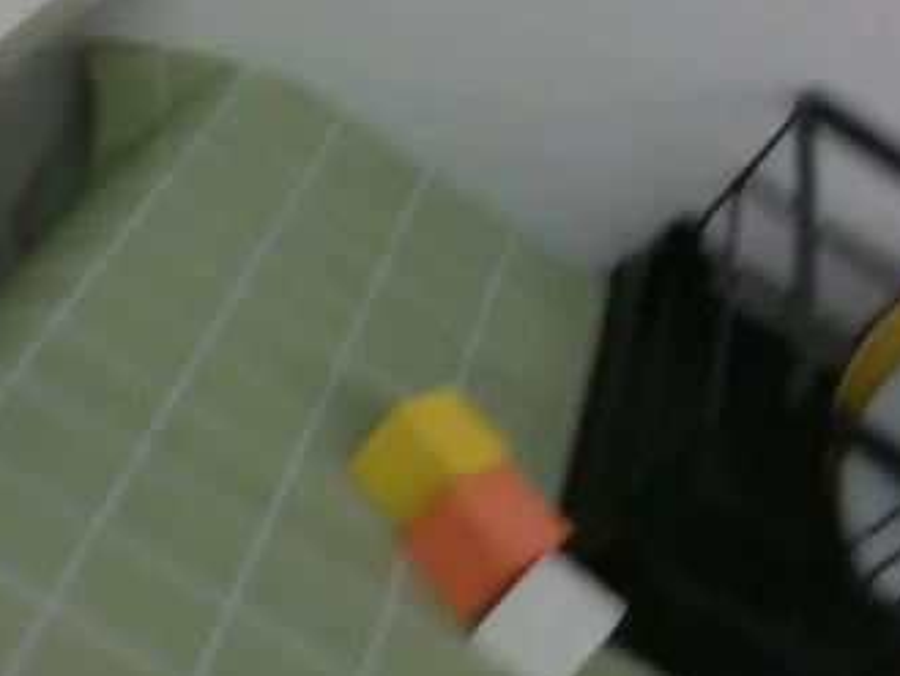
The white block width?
4.1 cm
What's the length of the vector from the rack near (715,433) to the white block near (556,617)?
11.8 cm
